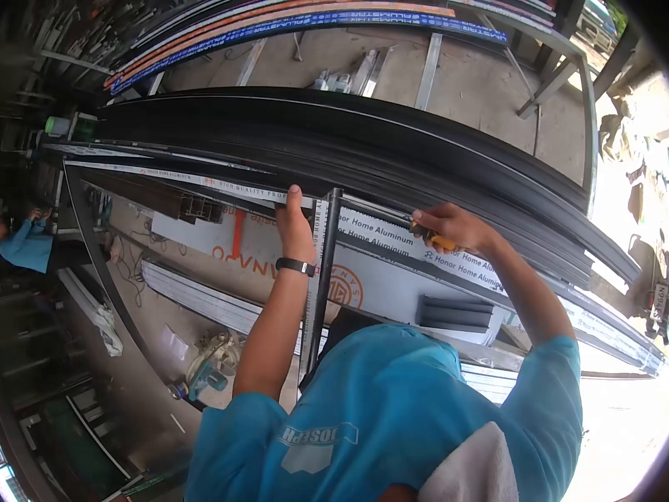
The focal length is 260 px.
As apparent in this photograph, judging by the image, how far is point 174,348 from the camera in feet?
5.69

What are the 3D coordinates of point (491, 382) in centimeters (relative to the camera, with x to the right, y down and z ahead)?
(89.9, 71.9, 110.8)

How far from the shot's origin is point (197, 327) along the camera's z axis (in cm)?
172.0

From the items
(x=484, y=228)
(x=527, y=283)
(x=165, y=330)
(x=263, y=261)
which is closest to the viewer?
(x=527, y=283)

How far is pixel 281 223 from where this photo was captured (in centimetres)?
44.3

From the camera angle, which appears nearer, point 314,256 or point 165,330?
point 314,256

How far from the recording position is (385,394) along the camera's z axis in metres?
0.28

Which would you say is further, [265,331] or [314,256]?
[314,256]

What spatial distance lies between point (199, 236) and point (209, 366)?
966 mm

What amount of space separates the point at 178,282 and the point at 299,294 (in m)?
1.62

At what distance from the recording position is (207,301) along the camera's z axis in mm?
1584

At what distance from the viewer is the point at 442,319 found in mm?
590

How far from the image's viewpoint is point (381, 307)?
65.8cm

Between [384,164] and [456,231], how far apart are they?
0.798ft

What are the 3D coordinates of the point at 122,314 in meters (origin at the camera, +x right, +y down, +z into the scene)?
(-1.401, 0.420, 1.244)

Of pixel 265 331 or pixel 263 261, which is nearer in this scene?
pixel 265 331

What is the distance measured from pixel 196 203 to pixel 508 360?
39.44 inches

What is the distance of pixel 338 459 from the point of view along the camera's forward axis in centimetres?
18.3

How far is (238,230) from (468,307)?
0.66 metres

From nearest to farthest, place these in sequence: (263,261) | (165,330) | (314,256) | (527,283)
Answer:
1. (527,283)
2. (314,256)
3. (263,261)
4. (165,330)

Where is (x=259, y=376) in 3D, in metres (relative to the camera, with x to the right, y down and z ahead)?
(-0.111, 0.190, 0.346)

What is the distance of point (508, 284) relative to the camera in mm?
334

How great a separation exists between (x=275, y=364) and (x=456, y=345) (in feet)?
1.56
